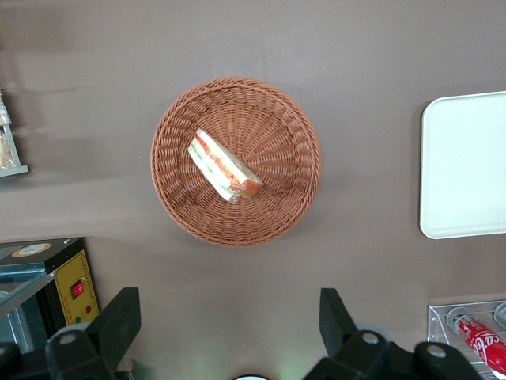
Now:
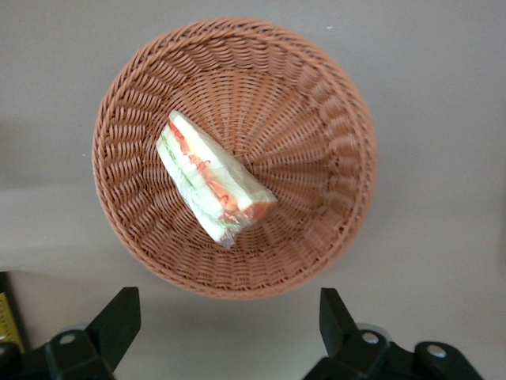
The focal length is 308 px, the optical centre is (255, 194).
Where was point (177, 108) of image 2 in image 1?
[201, 127]
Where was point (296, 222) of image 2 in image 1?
[276, 198]
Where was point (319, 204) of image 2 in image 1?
[290, 186]
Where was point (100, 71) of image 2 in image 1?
[152, 105]
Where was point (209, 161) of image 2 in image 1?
[221, 158]
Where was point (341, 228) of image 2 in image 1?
[302, 199]
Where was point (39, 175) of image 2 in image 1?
[110, 170]
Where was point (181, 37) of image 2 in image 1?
[205, 87]
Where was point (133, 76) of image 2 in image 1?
[177, 109]
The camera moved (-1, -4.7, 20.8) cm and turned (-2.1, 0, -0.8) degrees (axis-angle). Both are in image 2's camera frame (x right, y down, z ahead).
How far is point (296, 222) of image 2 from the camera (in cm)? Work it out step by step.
Same point in image 1: (276, 198)
Lens distortion: small
With the camera's turn undone = (276, 198) rotated by (2.1, 0, 0.8) degrees = (276, 187)
Disparity in y = 187 − 222 = -35 px
Pixels from centre = 187 − 194 = -7 px
Depth = (focal length × move down − pixels from centre × move ahead) / disparity = (308 × (-4.7) − (-7) × 20.8) / (-35) = (-1447.6 − (-145.6)) / (-35) = -1302 / (-35) = 37.2 cm
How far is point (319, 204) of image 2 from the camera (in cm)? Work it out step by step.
Same point in image 1: (290, 186)
Lens distortion: small
With the camera's turn undone = (290, 186) rotated by (2.1, 0, 0.8) degrees = (290, 175)
Disparity in x = 290 − 319 = -29 px
Pixels from centre = 290 − 255 = 35 px
Depth = (focal length × move right − pixels from centre × move ahead) / disparity = (308 × (-1) − 35 × 20.8) / (-29) = (-308 − 728) / (-29) = -1036 / (-29) = 35.7 cm
